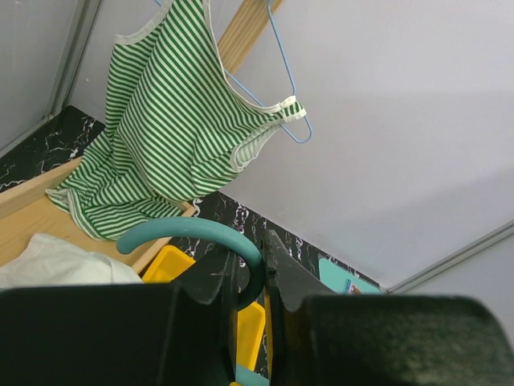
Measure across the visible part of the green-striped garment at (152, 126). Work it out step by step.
Physical span ≈ 26.5 cm
Opposite edges: (108, 76), (211, 191)
Span in pixels = √((211 − 108)² + (191 − 76)²) = 154 px
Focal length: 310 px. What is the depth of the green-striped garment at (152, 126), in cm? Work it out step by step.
Depth = focal length × physical span ÷ span in pixels = 310 × 26.5 ÷ 154 = 53.3 cm
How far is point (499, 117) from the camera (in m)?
0.721
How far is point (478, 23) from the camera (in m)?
0.604
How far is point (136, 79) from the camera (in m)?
0.517
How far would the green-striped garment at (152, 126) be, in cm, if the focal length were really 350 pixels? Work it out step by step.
Depth = focal length × physical span ÷ span in pixels = 350 × 26.5 ÷ 154 = 60.2 cm
